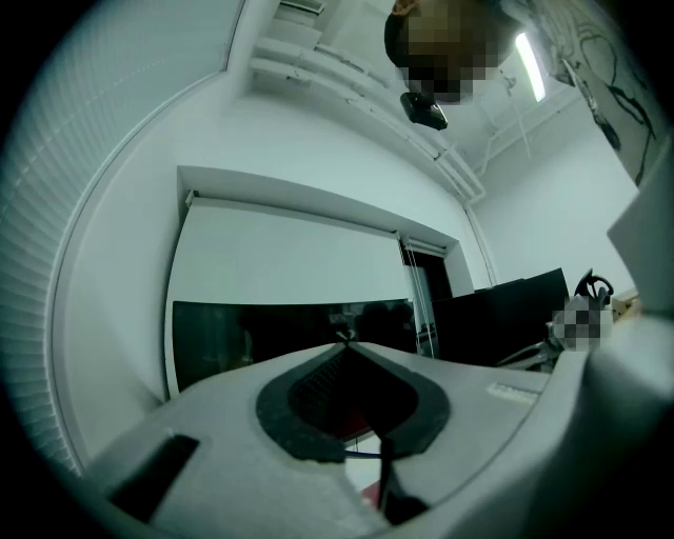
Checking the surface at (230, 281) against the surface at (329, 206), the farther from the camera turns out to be the surface at (329, 206).
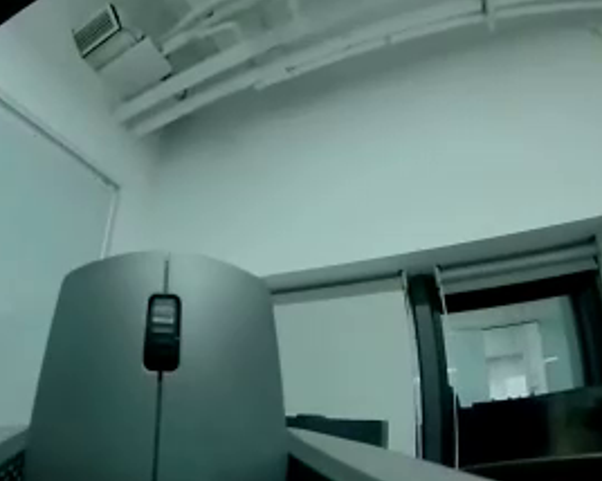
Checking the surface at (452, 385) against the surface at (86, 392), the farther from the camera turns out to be the surface at (452, 385).
